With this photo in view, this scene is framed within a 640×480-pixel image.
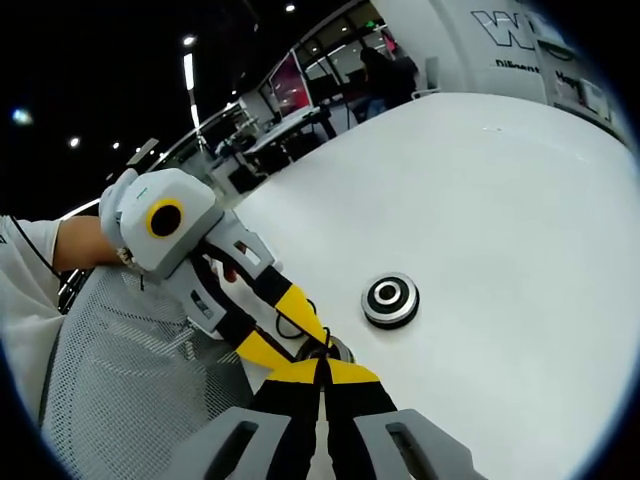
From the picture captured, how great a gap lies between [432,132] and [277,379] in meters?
0.48

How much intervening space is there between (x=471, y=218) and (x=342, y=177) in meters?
0.23

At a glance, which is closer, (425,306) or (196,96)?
(425,306)

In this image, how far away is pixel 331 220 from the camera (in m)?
0.27

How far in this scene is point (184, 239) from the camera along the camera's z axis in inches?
5.01

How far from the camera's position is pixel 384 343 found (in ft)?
0.45

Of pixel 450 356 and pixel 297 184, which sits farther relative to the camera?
pixel 297 184

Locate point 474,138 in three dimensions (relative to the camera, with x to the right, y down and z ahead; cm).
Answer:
(27.9, -21.2, 27.1)

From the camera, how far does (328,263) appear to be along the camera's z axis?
22.1 centimetres

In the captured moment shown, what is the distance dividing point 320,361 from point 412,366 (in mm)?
66

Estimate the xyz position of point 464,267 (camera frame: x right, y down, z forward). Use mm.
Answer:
(116, 11, 145)

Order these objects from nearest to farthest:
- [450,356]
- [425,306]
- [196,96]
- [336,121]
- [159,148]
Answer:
[450,356], [425,306], [336,121], [196,96], [159,148]

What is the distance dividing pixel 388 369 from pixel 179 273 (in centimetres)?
17.0

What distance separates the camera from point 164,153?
328.4 centimetres

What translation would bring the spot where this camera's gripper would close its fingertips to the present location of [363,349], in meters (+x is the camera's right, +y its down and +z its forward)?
(0.026, 0.008, 0.017)

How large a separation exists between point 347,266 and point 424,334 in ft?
0.33

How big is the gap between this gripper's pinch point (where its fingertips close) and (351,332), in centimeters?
3.6

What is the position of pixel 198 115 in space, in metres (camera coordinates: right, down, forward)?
(-2.627, -2.930, 3.193)

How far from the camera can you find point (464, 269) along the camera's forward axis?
145mm

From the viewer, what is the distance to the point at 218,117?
350.6 centimetres

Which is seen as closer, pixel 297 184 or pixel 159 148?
pixel 297 184

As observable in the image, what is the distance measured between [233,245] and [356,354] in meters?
0.12

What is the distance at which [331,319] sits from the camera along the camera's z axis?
17.3cm

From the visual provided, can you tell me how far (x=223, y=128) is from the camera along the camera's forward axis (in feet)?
9.03

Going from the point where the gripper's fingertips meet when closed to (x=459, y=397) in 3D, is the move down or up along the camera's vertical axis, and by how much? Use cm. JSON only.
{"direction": "down", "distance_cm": 2.7}

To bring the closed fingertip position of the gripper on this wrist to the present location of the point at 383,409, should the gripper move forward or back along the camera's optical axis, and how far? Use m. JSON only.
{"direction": "back", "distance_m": 0.067}

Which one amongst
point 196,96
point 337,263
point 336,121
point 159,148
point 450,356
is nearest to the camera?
point 450,356
